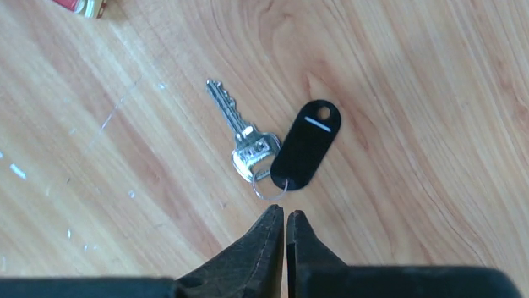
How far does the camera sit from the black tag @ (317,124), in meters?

0.176

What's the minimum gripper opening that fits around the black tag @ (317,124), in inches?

0.8

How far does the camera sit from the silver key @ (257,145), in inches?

7.0

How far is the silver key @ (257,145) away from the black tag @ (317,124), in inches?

1.2

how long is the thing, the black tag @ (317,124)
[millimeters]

48

